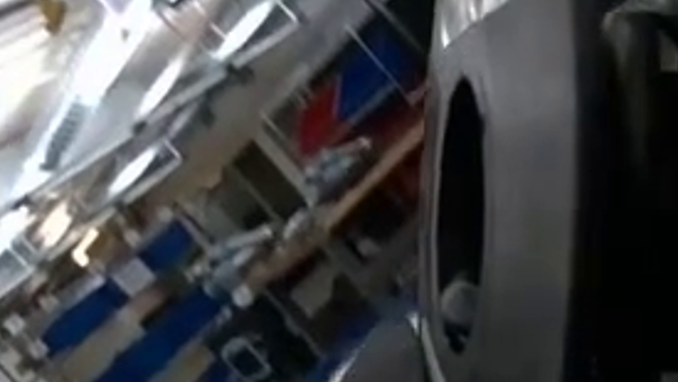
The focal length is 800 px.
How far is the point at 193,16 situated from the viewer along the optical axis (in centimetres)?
545.9

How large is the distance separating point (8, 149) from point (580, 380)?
5.92m

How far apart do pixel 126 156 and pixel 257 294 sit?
2199 mm

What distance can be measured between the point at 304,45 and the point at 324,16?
0.25 meters

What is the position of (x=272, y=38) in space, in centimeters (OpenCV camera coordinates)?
(-46.0, -106.8, 568.1)

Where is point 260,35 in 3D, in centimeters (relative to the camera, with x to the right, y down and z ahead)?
(-54.6, -108.4, 567.9)

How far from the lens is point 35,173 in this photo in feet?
18.13

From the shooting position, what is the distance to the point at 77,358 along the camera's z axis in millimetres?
5106

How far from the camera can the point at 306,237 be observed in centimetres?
359.7

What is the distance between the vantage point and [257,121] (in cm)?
560.9

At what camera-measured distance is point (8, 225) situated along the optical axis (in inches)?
216.19

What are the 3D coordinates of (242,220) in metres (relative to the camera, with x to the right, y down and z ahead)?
(-0.614, 0.196, 5.184)

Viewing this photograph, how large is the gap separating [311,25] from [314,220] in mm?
2469

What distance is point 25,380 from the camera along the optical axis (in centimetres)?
504.7

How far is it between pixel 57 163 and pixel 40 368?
140.9 cm

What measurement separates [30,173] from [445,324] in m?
5.82

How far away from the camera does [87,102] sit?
5.38 meters

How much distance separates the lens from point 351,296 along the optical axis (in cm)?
380.5
